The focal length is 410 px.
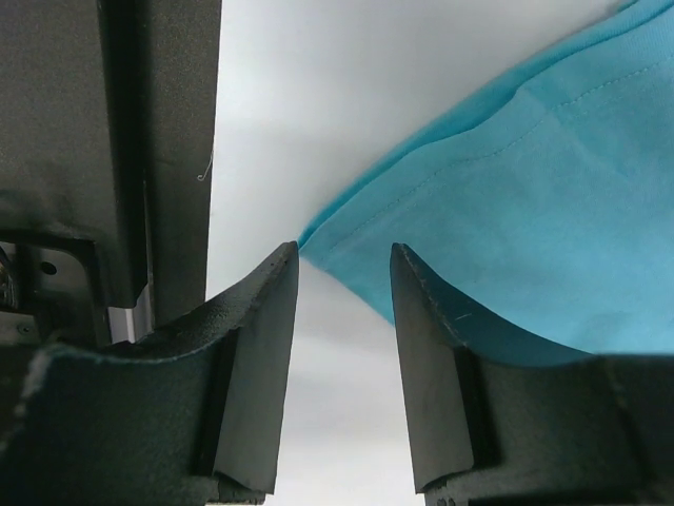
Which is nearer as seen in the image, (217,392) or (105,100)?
(217,392)

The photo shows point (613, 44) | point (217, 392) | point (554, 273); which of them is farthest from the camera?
point (554, 273)

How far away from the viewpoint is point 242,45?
14.1cm

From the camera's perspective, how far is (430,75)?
0.147 m

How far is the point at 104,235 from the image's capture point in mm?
165

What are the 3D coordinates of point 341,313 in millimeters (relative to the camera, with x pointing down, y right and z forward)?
(32, 0, 192)

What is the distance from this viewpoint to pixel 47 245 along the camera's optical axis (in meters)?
0.159

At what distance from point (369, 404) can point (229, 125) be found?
15.2cm

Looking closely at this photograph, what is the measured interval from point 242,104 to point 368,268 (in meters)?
0.081

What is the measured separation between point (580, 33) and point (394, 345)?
0.142 metres

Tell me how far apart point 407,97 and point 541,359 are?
0.113 metres

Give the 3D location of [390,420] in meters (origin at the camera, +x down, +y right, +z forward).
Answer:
(0.094, 0.025, 0.221)

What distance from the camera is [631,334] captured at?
19.3 centimetres

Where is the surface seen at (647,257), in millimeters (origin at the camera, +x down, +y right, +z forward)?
(7, 127, 174)

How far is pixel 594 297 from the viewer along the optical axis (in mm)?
185

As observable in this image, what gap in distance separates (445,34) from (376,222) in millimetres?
70

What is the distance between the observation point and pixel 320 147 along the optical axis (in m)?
0.157

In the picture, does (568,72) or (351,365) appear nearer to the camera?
(568,72)

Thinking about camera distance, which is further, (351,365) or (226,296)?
(351,365)

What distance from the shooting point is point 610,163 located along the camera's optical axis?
0.512ft

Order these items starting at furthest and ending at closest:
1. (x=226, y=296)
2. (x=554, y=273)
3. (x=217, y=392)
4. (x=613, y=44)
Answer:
(x=554, y=273) → (x=613, y=44) → (x=226, y=296) → (x=217, y=392)

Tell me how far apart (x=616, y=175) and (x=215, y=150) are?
0.151 metres

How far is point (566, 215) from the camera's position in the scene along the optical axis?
168 millimetres
